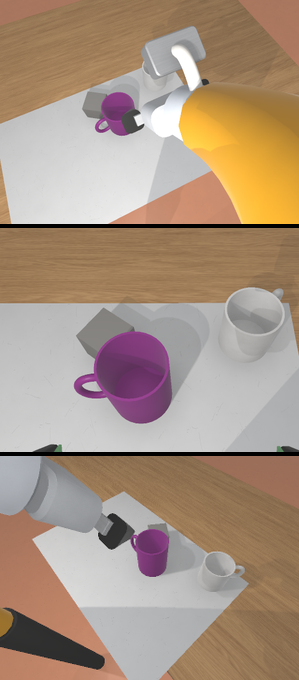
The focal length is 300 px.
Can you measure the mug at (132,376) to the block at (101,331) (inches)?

Close to 3.3 inches.

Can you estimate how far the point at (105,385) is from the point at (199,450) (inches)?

It's about 6.0 inches.

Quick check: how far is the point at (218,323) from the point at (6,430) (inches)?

My estimate is 14.1 inches.

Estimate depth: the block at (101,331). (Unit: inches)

Looks like 16.9 inches.

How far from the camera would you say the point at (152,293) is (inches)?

Approximately 20.7 inches.

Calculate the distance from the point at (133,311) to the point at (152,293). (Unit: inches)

It comes to 1.9 inches.

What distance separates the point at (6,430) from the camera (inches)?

Approximately 17.1 inches.

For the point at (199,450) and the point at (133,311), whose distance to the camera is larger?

I think the point at (133,311).

